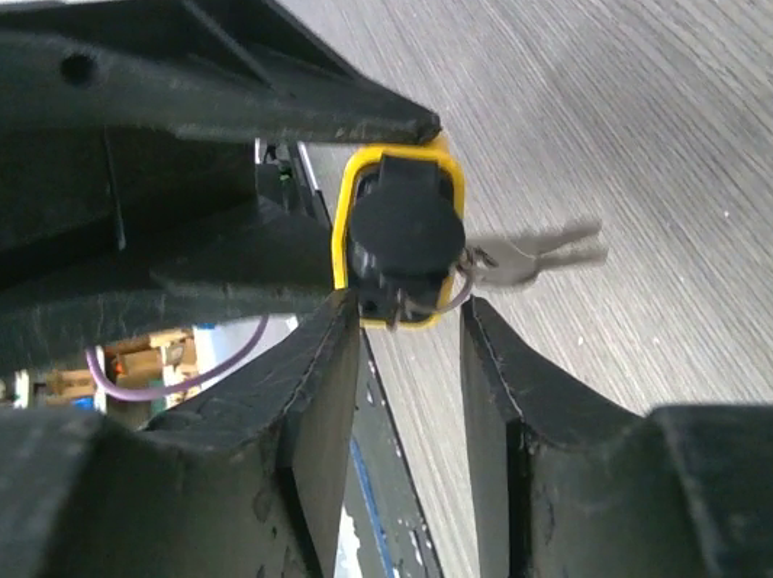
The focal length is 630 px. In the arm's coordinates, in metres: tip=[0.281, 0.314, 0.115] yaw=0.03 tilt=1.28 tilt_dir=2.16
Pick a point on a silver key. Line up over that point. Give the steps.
Silver key: pixel (514, 258)
Spot straight below the gripper: (684, 297)
Error right in the image ≈ 0.016 m (measured in the arm's xy plane; from this camera angle, the point appears left of the landing spot)
Error up in the image ≈ 0.011 m
Image right, in the arm's axes = (cos(yaw), sin(yaw)) = (cos(0.03), sin(0.03)) = (1.000, 0.030)
Image up, in the arm's axes = (-sin(yaw), cos(yaw)) = (-0.030, 1.000)
Move = error right × image right + error up × image up = 0.016 × (1.000, 0.030) + 0.011 × (-0.030, 1.000) = (0.016, 0.011) m
Target = tip + move = (0.281, 0.314) + (0.016, 0.011) = (0.297, 0.325) m
Distance to move = √(0.016² + 0.011²) = 0.019 m
Lined up already (within 0.02 m)? 0.019 < 0.02, so yes
